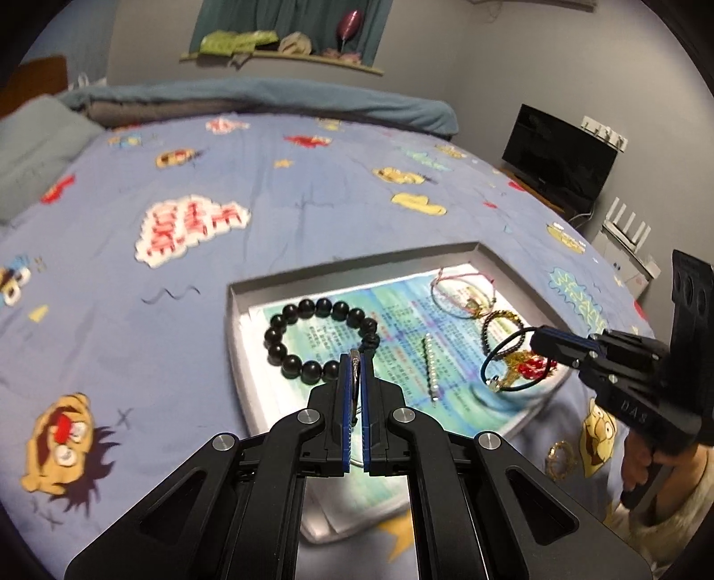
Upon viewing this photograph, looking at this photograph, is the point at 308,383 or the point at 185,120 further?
the point at 185,120

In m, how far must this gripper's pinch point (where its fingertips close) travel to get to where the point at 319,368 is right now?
0.07

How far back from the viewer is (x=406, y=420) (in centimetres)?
7.3

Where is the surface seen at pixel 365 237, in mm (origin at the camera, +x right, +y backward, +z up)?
(10, -341, 73)

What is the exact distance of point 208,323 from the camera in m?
0.20

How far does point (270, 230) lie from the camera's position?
313 mm

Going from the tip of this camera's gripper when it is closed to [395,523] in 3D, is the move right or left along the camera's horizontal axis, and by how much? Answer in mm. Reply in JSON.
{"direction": "right", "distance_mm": 24}

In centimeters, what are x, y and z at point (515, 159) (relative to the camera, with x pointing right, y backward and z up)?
(102.1, -140.3, 88.0)

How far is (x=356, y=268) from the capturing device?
25.6cm

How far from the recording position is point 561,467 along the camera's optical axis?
0.15m

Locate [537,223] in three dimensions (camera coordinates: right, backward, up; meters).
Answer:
(0.454, -0.569, 0.181)

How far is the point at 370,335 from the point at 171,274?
0.20 meters

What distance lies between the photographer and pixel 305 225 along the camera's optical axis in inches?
13.15

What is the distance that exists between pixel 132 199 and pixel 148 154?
258mm

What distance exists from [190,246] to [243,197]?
13.5 centimetres

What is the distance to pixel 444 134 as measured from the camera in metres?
1.10

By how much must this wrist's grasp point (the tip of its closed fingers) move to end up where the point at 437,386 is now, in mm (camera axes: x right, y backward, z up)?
(63, -70, -36)

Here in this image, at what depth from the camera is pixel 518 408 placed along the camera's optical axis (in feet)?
0.62

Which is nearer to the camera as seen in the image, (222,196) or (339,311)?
(339,311)

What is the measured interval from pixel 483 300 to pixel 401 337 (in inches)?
4.78

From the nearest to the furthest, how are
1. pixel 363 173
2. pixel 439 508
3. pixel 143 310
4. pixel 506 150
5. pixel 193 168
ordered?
pixel 439 508 < pixel 143 310 < pixel 193 168 < pixel 363 173 < pixel 506 150

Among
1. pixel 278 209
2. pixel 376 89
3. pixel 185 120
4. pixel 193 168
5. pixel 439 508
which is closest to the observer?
pixel 439 508

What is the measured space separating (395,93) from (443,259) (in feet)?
7.83

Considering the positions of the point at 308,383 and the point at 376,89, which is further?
the point at 376,89

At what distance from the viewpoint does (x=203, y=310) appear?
21.1 cm

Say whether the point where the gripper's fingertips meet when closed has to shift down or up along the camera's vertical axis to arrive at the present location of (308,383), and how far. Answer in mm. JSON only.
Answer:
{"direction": "down", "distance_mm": 27}

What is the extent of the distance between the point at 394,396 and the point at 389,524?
0.11 m
